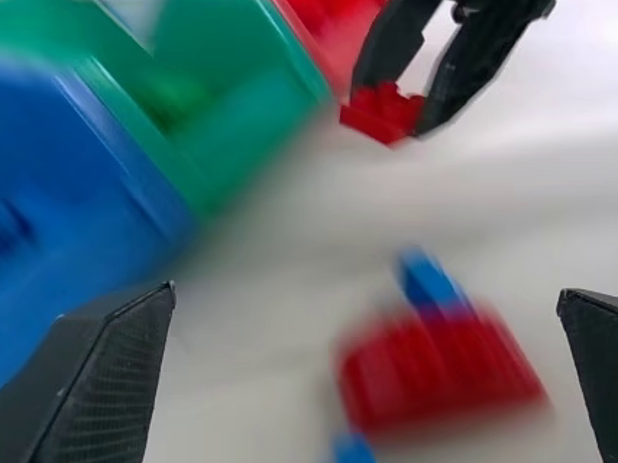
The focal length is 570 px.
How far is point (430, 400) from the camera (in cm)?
17.2
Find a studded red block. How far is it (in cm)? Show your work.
Pixel: (417, 369)
Opposite edges: (338, 385), (518, 346)
Apparent size = √((518 − 338)² + (385 − 346)²) = 184 px
True size ≈ 6.1 cm
Distance = focal length × true size / apparent size = 570 × 6.1 / 184 = 18.9 cm
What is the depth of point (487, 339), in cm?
18.8
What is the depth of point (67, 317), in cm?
7.7
